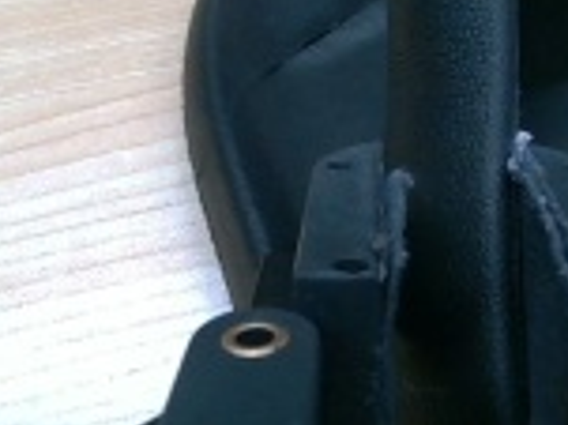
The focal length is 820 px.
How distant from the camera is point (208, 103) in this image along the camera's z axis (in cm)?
17.4

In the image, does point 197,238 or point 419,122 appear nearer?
point 419,122

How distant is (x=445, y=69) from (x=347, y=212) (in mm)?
23

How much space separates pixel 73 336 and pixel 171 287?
0.02 m

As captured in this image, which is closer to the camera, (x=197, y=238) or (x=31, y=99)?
(x=197, y=238)

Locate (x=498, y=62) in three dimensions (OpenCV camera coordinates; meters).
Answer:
(0.026, -0.018, 0.096)

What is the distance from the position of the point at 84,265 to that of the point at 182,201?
24 mm

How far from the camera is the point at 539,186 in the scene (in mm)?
88

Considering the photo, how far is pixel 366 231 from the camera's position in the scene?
0.08 metres

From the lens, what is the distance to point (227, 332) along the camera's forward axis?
7.3 cm

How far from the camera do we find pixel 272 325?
0.241 ft

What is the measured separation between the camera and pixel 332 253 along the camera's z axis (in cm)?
8.0

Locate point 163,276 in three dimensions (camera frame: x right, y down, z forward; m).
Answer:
(-0.024, 0.013, 0.168)

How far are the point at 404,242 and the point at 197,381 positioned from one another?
35 millimetres

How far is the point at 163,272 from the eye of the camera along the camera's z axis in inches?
6.64

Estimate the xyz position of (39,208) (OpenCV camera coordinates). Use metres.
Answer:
(-0.053, -0.001, 0.184)

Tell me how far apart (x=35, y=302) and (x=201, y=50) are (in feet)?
0.21

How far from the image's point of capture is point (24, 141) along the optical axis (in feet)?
0.64

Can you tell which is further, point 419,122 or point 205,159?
point 205,159

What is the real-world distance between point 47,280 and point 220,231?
38 millimetres

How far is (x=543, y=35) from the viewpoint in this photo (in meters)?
0.18

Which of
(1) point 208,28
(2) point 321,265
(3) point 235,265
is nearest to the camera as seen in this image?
(2) point 321,265

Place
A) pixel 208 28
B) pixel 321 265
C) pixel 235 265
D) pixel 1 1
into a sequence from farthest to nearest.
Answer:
1. pixel 1 1
2. pixel 208 28
3. pixel 235 265
4. pixel 321 265
